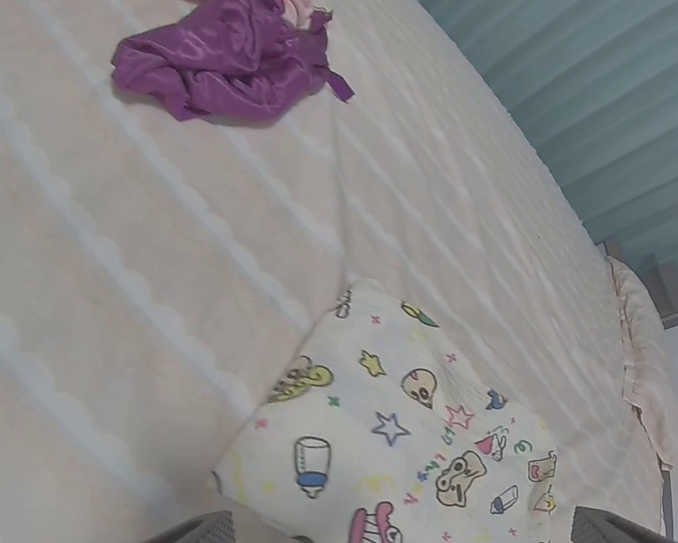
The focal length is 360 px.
| sensor-to-point (512, 180) distance (m) | 0.767 |
| point (541, 31) distance from viewpoint (m) | 1.134 |
| point (470, 237) minus point (214, 377) depth (m) | 0.282 |
| farthest of point (540, 117) and point (99, 194) | point (540, 117) |
| distance from point (540, 117) to point (470, 237) (m) | 1.182 |
